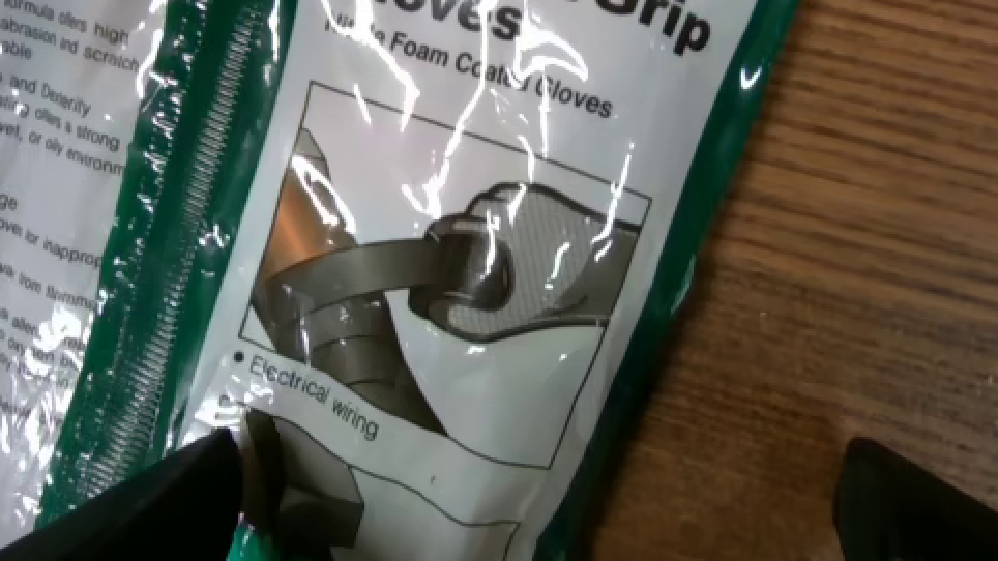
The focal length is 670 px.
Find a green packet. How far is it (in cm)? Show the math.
Position in the image: (473, 36)
Edges: (137, 126), (695, 261)
Apparent size = sqrt((695 - 137)^2 + (261 - 126)^2) = 574 px
Physical size ≈ 8.2 cm
Distance = focal length * physical size / apparent size = 670 * 8.2 / 574 = 9.6 cm
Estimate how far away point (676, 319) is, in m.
0.099
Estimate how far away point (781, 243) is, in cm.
9.7
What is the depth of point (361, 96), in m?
0.090
